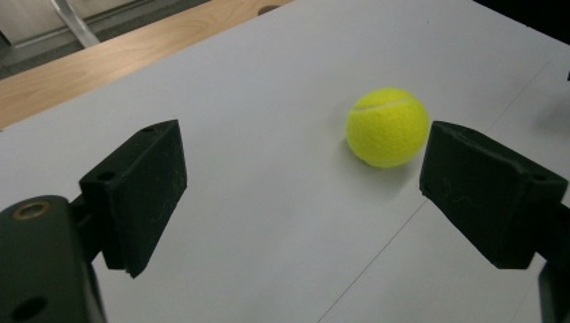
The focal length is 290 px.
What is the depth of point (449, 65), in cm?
35.7
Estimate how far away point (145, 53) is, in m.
0.365
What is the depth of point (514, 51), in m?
0.382
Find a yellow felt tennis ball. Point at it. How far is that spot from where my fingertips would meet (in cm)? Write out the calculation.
Where the fingertips would meet: at (297, 148), depth ≈ 10.8 cm
Yellow felt tennis ball: at (389, 117), depth ≈ 22.2 cm
Ahead = object depth − fingertip depth = 22.2 − 10.8 = 11.4 cm
Right of the fingertips ≈ 7.5 cm
Down from the fingertips ≈ -2.9 cm
Straight-line distance = √(ahead² + right² + down²) = √(11.4² + 7.5² + (-2.9)²) = 14.0 cm
